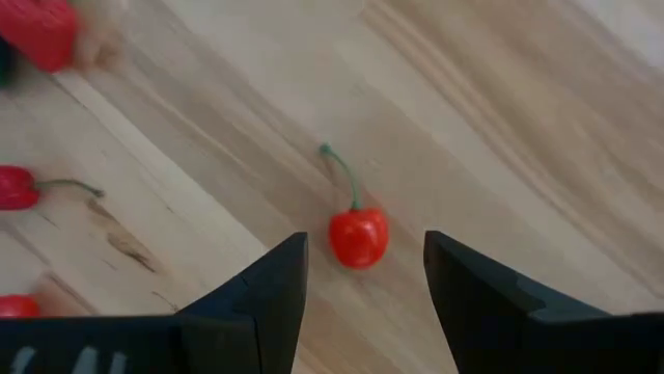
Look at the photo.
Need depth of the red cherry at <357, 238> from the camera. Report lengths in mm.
approximately 134 millimeters

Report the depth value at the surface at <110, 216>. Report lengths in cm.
approximately 17.0 centimeters

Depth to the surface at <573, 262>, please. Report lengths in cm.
approximately 14.1 centimeters

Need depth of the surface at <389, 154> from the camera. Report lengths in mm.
approximately 147 millimeters

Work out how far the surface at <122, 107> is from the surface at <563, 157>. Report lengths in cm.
approximately 20.1 centimeters

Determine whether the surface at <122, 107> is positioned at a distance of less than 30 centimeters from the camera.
yes

